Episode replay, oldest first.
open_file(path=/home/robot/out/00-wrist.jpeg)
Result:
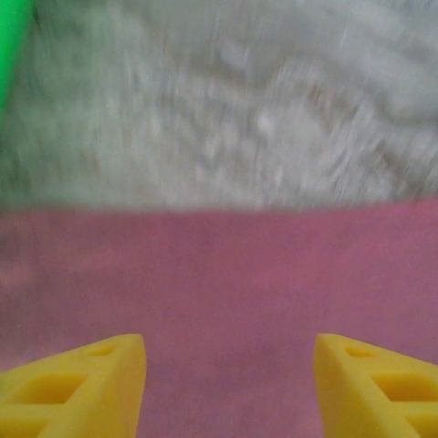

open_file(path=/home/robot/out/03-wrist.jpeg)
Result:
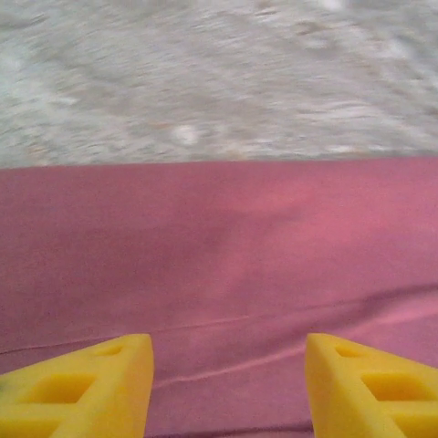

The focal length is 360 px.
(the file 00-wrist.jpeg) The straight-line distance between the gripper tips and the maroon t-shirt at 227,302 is 0.153 meters.
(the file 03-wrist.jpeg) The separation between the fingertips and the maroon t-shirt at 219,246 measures 0.073 meters.
